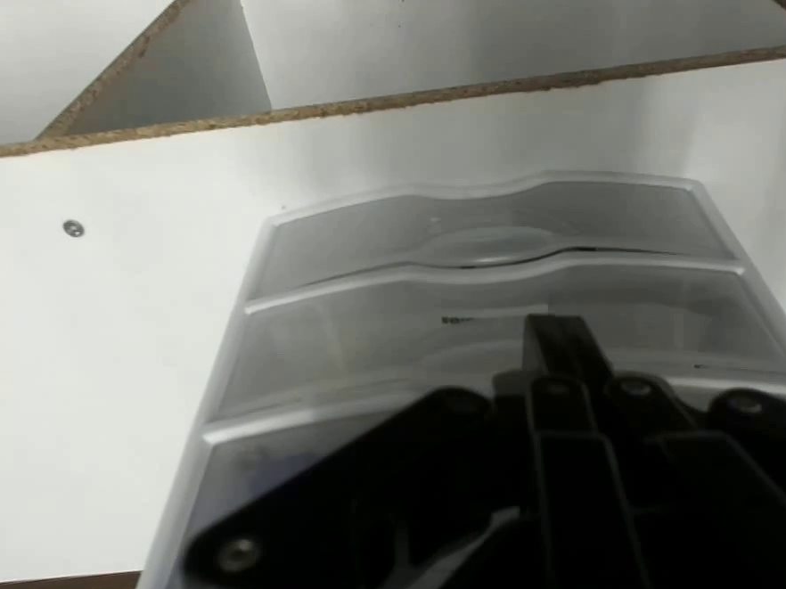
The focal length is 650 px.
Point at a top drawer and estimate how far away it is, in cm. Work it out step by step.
Location: (545, 215)
Opposite edges: (266, 246), (704, 210)
Span in the image = √((704 - 266)² + (246 - 210)²) = 439 px
True span ≈ 16.2 cm
Distance = focal length · true span / span in the image = 650 · 16.2 / 439 = 24.0 cm
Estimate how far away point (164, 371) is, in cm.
31.4
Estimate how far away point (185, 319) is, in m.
0.293
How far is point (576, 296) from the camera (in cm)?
20.0
